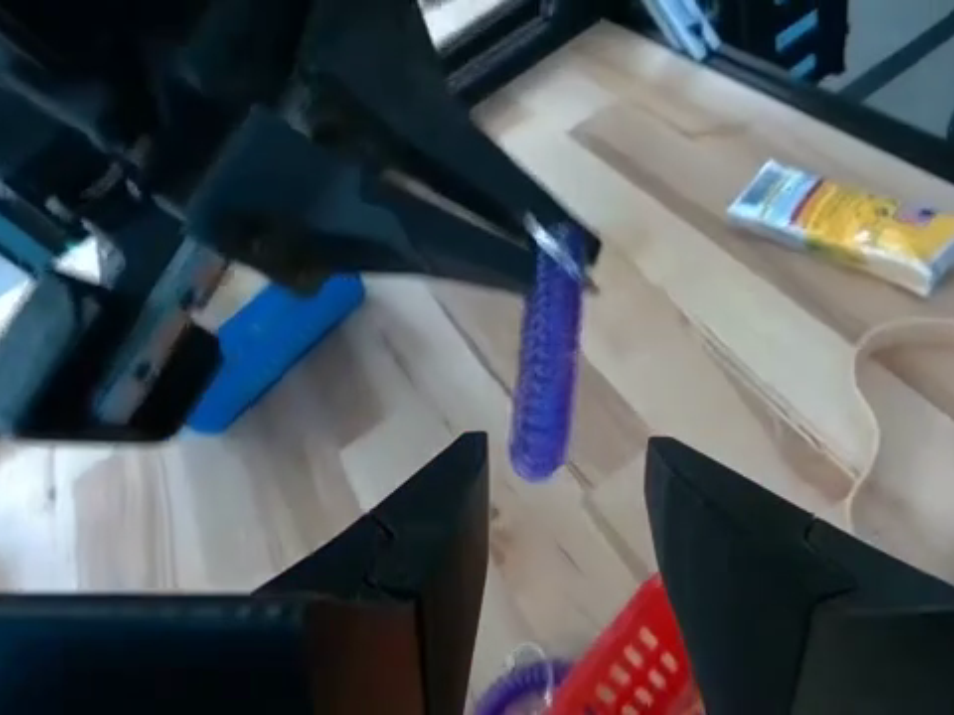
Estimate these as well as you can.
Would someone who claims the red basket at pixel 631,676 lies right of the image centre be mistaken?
no
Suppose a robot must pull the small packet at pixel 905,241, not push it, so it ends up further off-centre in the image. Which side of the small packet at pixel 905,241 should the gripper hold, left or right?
right
